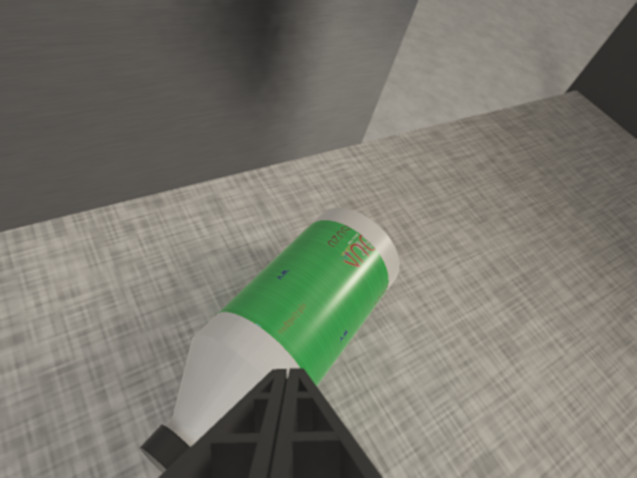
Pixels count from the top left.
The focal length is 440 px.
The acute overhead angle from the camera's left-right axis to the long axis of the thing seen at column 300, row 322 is 55 deg.
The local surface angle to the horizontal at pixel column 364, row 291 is 46 deg.
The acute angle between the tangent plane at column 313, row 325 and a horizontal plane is 25 deg.
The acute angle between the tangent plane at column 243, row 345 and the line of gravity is 81 deg.
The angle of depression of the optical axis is 51 deg.
